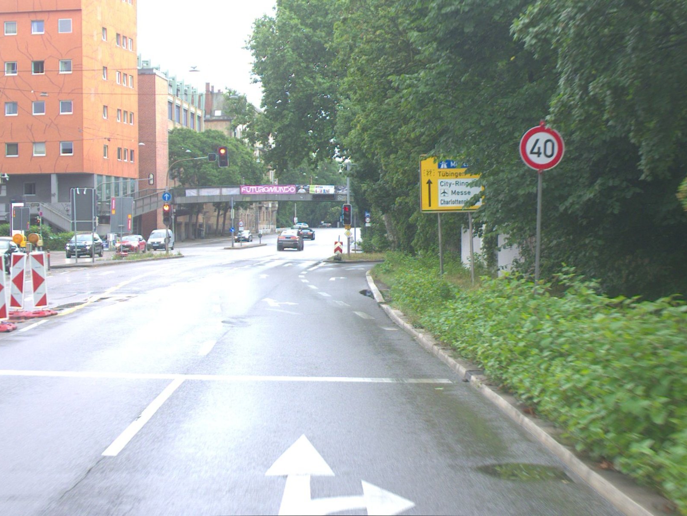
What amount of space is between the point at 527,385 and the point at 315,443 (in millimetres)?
2137

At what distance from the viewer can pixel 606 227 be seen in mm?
28075

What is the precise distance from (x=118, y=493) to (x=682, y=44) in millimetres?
10204

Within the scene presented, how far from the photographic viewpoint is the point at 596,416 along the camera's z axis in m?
9.48

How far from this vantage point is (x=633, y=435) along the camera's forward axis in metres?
9.29

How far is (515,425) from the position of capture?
12842 millimetres

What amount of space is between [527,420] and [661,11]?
4.97 meters

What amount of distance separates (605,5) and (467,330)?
500 centimetres

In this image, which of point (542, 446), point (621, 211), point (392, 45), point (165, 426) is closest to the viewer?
point (542, 446)

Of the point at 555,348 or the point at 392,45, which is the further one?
the point at 392,45

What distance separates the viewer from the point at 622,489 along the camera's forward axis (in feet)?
30.1

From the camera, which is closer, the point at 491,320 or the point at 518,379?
the point at 518,379

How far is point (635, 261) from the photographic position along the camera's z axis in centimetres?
2834

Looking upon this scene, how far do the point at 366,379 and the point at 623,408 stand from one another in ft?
26.0

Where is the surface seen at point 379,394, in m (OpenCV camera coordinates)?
(0.37, 1.40, 15.26)

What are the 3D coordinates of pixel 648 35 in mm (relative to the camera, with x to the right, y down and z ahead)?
(3161, -2282, 15271)

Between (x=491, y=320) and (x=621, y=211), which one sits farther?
(x=621, y=211)

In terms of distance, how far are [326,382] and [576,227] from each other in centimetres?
1209

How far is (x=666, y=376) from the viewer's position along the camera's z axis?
913cm

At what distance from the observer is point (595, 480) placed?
9.61 metres

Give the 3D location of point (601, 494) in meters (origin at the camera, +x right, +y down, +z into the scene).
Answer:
(1.63, 1.48, 9.31)

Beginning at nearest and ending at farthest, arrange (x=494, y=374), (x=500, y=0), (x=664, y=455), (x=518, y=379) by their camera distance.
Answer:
(x=664, y=455), (x=518, y=379), (x=494, y=374), (x=500, y=0)

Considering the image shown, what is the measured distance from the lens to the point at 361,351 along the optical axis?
21743 mm
